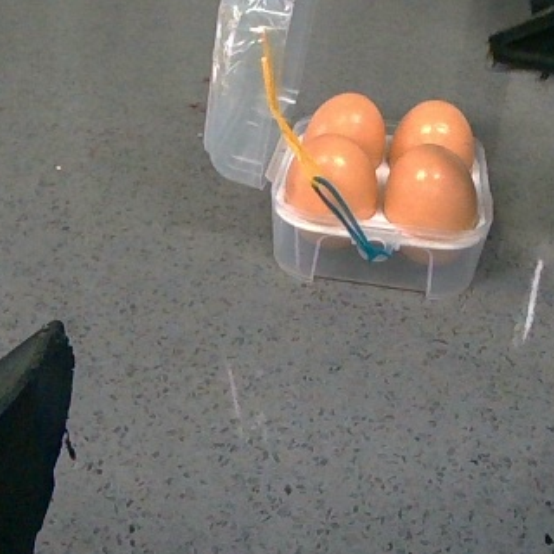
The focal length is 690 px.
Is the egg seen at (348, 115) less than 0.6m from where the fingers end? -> Yes
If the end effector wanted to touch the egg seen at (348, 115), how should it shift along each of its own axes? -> 0.019m right, 0.060m down, 0.230m forward
